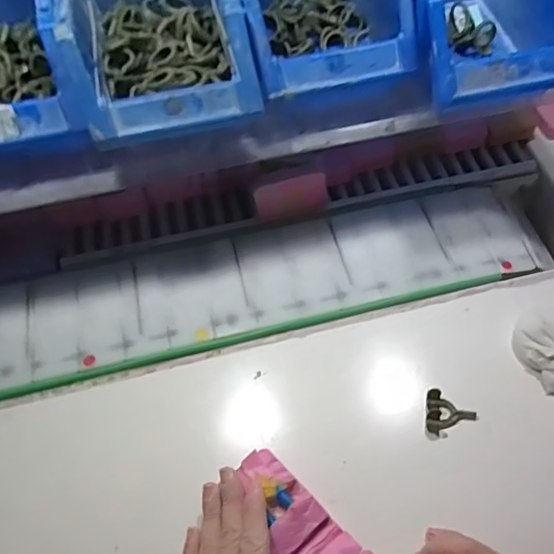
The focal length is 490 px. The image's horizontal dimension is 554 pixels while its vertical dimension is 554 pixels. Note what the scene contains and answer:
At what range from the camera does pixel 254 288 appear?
47.2 centimetres

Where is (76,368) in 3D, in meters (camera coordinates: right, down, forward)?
(-0.165, 0.083, 0.446)

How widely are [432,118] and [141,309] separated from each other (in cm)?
30.1

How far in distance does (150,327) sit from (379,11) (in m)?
0.33

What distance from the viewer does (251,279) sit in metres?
0.48

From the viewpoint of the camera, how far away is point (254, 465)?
346 mm

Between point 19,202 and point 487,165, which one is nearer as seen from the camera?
point 19,202

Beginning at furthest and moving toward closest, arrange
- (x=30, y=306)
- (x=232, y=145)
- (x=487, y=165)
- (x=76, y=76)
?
(x=487, y=165) → (x=30, y=306) → (x=232, y=145) → (x=76, y=76)

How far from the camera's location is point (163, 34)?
469 millimetres

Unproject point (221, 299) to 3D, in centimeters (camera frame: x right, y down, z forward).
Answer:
(-4.6, 2.6, 46.9)

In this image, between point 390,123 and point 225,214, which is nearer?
point 390,123

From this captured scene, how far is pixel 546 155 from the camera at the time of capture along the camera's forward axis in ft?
1.79

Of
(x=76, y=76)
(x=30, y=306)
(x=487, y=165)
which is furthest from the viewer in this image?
(x=487, y=165)

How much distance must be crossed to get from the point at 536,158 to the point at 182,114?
37.9 centimetres

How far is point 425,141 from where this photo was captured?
56.1cm

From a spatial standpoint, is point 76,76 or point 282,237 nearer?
point 76,76

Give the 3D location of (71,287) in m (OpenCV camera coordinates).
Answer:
(-0.183, 0.018, 0.502)

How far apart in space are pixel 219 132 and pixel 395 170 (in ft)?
0.69

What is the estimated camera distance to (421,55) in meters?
0.42

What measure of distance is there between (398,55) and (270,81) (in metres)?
0.10

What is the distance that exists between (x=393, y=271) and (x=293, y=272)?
0.09 meters

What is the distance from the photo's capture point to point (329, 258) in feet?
1.58

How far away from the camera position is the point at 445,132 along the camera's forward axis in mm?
556
